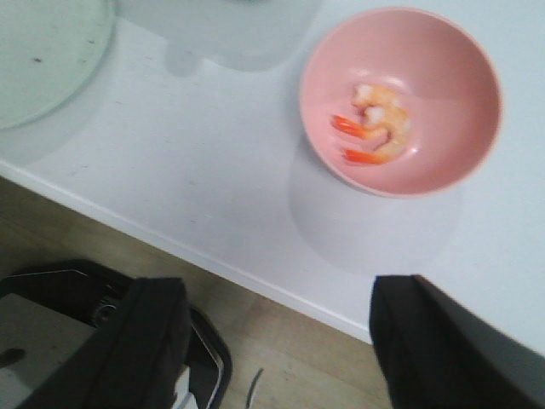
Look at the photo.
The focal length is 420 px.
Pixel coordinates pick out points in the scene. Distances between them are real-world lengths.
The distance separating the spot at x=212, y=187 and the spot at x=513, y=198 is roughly 9.2 inches.
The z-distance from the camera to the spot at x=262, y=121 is 13.0 inches.
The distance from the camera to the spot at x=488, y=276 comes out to 12.5 inches.
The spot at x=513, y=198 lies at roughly 13.0 inches from the camera.
